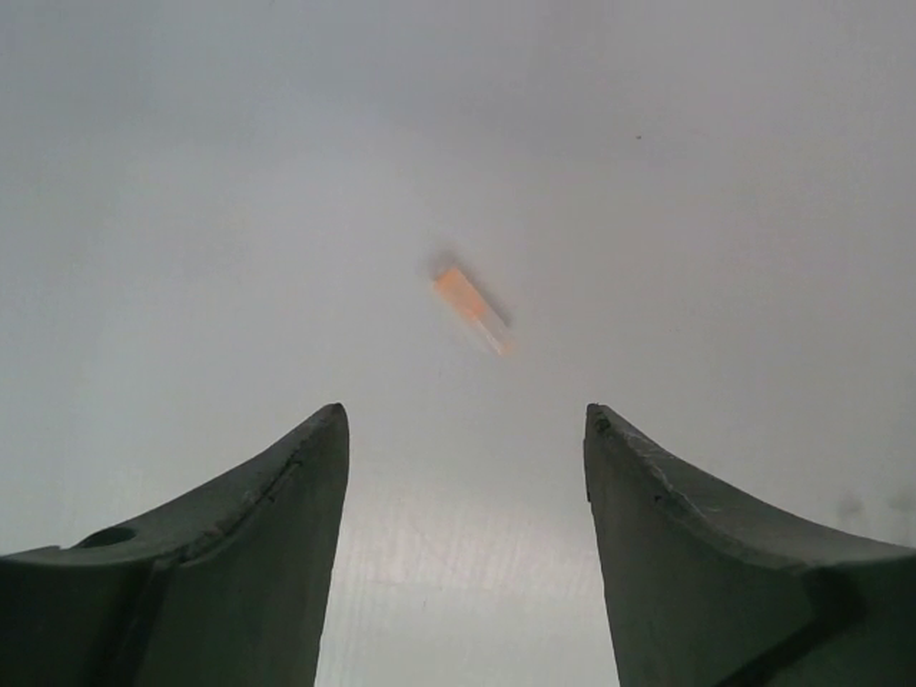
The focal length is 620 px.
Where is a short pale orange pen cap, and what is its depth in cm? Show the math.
Pixel: (458, 292)
Opposite edges: (442, 274), (509, 353)
Apparent size = sqrt((509 - 442)^2 + (353 - 274)^2) = 104 px
Physical size ≈ 4.3 cm
Depth = focal length * physical size / apparent size = 620 * 4.3 / 104 = 25.6 cm
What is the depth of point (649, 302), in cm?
26.4
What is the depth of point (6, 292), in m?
0.221
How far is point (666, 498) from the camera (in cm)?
8.9
